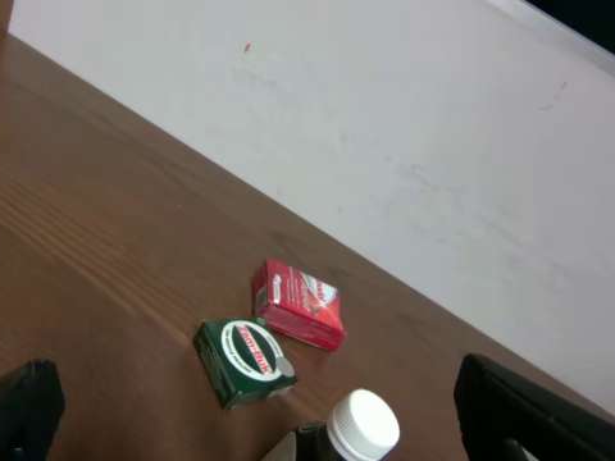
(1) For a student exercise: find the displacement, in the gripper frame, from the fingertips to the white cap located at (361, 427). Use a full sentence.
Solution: In gripper coordinates, the offset from the fingertips to the white cap located at (361, 427) is 0.052 meters to the right, 0.093 meters down and 0.061 meters forward.
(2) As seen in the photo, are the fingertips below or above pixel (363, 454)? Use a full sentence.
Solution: The fingertips appear above pixel (363, 454) in the photo.
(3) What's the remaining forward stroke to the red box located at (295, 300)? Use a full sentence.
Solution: Along the gripper's pointing direction, the red box located at (295, 300) lies ahead of the fingertips by 0.246 meters.
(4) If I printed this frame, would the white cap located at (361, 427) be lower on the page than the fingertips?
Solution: Yes.
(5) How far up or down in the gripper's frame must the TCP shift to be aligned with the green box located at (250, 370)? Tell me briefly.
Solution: You'd move 0.151 meters down.
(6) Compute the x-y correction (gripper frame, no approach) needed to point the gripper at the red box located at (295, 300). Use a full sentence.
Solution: Move the gripper 0.041 meters to the right and 0.154 meters down.
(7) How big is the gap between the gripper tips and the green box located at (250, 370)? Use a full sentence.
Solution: The gap between the jaw tips and the green box located at (250, 370) is about 0.216 meters.
